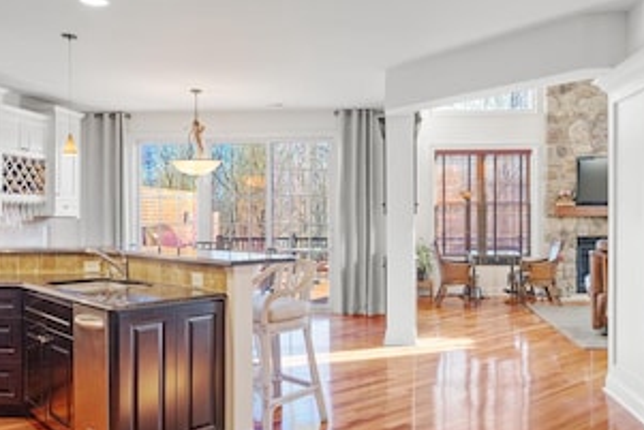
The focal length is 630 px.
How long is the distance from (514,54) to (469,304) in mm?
4698

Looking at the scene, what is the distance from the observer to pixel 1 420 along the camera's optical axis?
4.17m

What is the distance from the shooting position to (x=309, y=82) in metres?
6.47

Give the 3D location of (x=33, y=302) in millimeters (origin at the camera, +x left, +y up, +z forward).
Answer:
(1752, -535, 4035)

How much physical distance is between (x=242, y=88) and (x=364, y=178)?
204 centimetres

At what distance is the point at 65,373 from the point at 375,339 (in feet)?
11.4

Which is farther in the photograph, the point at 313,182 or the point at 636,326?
the point at 313,182

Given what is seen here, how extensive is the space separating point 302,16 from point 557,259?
6.09 meters

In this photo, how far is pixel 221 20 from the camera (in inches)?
171

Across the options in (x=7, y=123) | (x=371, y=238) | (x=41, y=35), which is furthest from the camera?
(x=371, y=238)

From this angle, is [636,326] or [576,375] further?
[576,375]

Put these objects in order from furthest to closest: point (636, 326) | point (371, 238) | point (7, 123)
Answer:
point (371, 238)
point (7, 123)
point (636, 326)

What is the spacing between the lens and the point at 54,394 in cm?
373

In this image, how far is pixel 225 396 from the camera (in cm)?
353

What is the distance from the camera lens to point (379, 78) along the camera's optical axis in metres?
6.26

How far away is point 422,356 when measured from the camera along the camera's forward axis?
18.5 feet

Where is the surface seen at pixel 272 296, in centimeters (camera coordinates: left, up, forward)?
(28, -48, 378)

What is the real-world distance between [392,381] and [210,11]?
2956 mm

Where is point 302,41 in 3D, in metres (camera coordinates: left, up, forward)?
(0.13, 1.34, 4.90)

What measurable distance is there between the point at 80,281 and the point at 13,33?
1938mm

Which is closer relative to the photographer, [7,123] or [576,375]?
[576,375]

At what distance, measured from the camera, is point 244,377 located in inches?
139

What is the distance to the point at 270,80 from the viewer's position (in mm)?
6366
